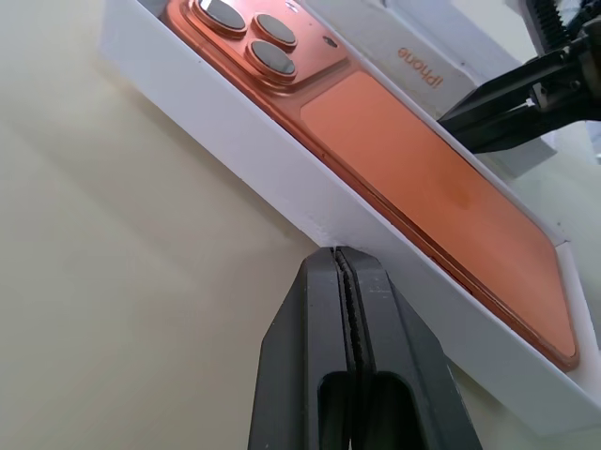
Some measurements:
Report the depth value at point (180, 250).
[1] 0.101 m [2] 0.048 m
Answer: [1] 0.101 m
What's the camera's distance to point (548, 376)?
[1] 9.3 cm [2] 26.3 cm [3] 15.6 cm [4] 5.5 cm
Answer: [1] 9.3 cm
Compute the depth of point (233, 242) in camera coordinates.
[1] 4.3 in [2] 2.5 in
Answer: [1] 4.3 in
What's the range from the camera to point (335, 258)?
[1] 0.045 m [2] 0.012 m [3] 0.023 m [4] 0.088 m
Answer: [4] 0.088 m
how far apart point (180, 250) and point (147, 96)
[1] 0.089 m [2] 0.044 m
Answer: [2] 0.044 m
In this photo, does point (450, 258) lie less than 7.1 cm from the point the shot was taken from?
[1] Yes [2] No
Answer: [2] No
